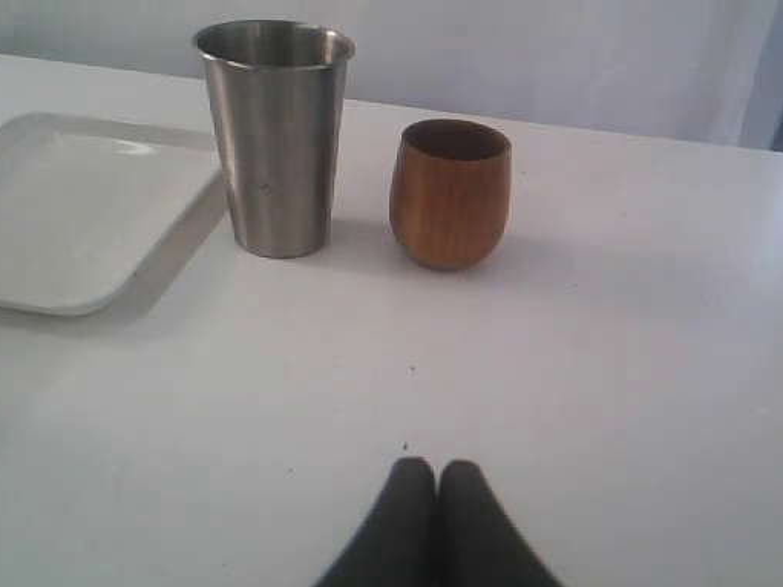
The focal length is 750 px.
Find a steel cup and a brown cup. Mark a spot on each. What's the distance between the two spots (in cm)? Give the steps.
Steel cup: pixel (275, 138), depth ≈ 42.5 cm
Brown cup: pixel (449, 190), depth ≈ 44.6 cm
Offset across the image ≈ 10.2 cm
Depth offset = 44.6 − 42.5 = 2.1 cm
Total distance = √(offset across the image² + depth offset²) = √(10.2² + 2.1²) = 10.4 cm
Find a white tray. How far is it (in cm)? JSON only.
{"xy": [48, 215], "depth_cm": 50.8}
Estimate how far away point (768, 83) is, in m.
1.04
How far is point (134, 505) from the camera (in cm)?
31.8
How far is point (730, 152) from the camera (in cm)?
71.4
